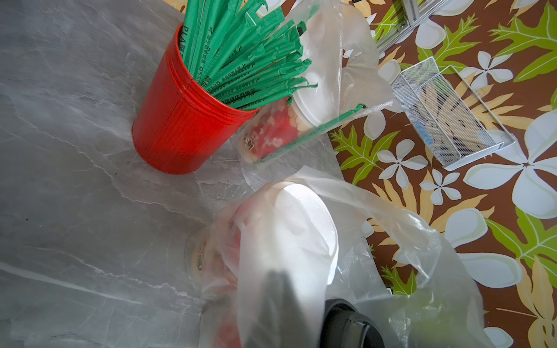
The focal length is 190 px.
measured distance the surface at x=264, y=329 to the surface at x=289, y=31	24.8 centimetres
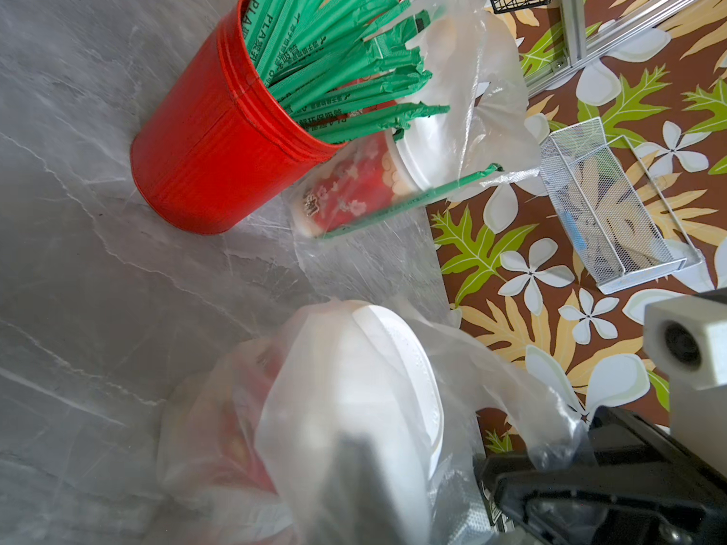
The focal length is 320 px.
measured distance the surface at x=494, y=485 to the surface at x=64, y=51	40.2 centimetres
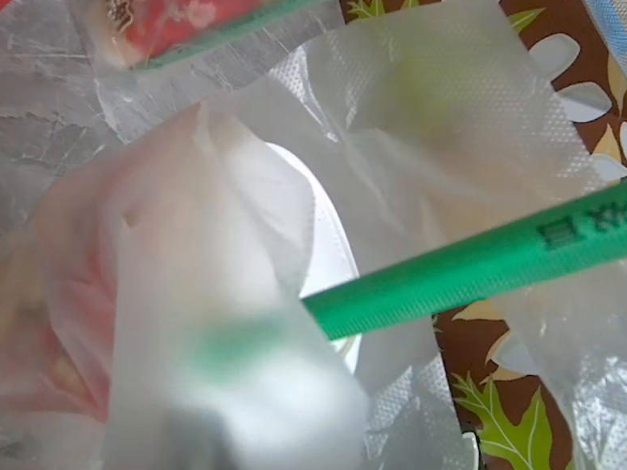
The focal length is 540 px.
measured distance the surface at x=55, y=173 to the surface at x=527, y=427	64.5 centimetres
